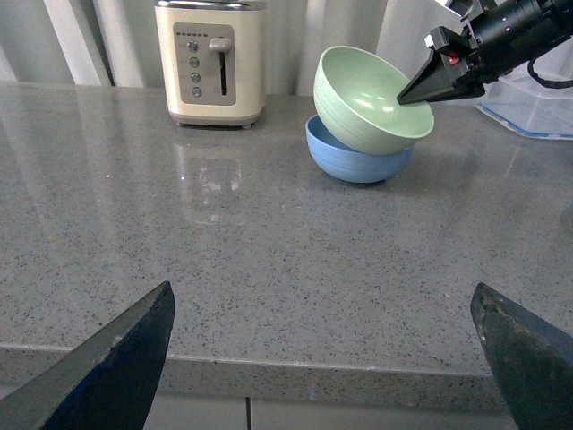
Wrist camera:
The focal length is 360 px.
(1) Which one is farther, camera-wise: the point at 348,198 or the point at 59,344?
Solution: The point at 348,198
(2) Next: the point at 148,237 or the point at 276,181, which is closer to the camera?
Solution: The point at 148,237
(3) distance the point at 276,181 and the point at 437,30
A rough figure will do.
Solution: 23 centimeters
